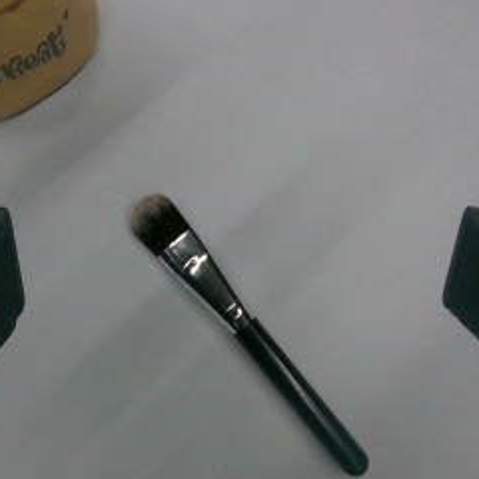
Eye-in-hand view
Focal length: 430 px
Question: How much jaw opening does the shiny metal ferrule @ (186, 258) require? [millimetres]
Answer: 14 millimetres

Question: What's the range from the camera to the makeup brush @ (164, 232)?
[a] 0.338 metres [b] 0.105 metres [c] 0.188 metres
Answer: [c] 0.188 metres

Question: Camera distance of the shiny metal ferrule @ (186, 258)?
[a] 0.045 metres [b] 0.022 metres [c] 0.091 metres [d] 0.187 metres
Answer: [d] 0.187 metres

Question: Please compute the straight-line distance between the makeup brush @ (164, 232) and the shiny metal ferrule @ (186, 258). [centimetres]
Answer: 1.5 centimetres

